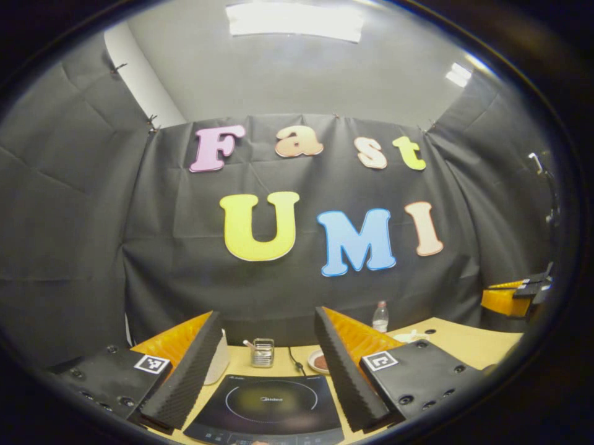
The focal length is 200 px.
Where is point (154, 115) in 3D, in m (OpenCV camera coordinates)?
(-1.104, -1.036, 1.075)

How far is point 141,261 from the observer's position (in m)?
0.690

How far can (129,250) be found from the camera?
68.9 centimetres

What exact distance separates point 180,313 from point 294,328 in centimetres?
51.7

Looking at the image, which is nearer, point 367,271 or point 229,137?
point 367,271

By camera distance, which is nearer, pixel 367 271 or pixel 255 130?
pixel 367 271

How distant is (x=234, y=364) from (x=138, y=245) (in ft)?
2.441

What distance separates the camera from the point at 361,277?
82.9 cm

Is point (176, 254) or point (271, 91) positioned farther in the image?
point (271, 91)

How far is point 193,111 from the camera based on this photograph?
195.0cm

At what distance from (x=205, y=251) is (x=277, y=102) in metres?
2.255

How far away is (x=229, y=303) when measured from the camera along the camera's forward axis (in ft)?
2.401

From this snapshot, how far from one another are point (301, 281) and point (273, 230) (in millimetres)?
274

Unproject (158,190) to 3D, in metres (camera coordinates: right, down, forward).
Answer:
(-0.710, -0.197, 0.828)

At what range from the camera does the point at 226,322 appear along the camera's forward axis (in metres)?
0.711

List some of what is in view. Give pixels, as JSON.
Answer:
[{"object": "black induction cooktop", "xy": [263, 405]}]

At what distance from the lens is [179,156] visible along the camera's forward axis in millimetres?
920

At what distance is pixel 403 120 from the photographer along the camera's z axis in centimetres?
214.5
